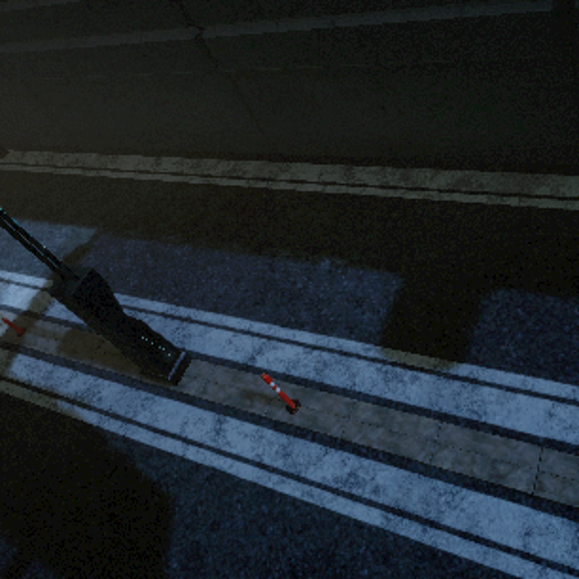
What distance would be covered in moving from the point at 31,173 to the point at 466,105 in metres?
11.6

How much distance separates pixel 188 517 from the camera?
8.61 meters

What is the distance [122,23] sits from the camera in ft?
34.8

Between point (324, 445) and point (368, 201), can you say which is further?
point (368, 201)

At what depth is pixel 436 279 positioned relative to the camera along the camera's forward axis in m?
9.00

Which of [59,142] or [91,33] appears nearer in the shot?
[91,33]

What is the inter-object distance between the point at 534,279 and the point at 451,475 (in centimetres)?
294

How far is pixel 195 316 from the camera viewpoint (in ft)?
35.0

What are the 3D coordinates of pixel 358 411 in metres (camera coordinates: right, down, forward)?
(0.98, 1.60, 8.34)

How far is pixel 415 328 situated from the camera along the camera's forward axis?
8692mm

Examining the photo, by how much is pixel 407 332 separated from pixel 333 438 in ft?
5.82

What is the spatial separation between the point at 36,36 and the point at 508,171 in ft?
30.9

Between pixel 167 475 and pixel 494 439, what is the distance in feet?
15.0

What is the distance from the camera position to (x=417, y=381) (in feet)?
27.0

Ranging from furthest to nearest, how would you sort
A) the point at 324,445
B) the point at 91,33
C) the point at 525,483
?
the point at 91,33 > the point at 324,445 > the point at 525,483

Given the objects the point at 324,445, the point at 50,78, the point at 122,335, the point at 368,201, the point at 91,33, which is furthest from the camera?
the point at 50,78

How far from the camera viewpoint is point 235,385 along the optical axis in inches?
373

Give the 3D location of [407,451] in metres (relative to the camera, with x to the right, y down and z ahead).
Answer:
(1.52, 1.99, 7.74)

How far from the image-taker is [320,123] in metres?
10.9

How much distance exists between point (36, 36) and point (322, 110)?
236 inches

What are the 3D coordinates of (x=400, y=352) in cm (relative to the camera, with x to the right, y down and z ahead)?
(160, 87, 858)

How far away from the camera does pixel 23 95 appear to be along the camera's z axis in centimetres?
1475

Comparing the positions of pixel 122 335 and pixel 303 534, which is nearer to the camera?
pixel 303 534
